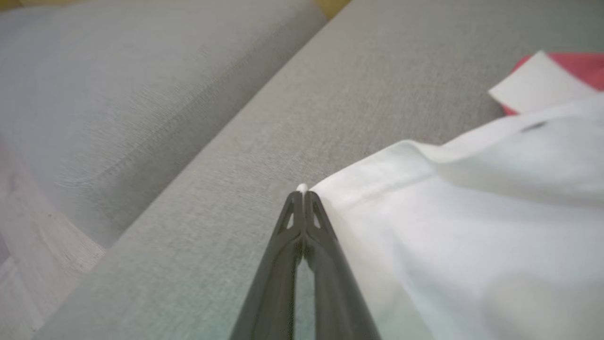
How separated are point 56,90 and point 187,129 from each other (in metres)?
0.315

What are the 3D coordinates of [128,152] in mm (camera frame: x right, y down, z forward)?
(-209, -32, 274)

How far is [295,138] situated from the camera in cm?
18.6

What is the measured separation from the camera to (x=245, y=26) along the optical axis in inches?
16.36

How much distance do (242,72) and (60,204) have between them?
29.3cm

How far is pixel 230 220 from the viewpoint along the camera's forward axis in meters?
0.150

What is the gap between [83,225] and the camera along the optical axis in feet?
0.849

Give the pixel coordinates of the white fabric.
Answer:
[448, 227]

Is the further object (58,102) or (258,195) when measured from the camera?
(58,102)

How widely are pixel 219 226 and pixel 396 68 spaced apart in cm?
20.6

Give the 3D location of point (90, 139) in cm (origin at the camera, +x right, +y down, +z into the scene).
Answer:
(-27.3, -5.2, 28.9)

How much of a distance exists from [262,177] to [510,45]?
0.842 feet

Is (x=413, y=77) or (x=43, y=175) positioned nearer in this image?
(x=413, y=77)

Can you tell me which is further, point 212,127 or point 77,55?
point 77,55

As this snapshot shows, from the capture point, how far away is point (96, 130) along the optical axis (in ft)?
0.972

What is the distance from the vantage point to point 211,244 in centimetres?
14.2

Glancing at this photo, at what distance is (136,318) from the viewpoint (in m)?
0.123

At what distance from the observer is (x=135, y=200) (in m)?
0.265
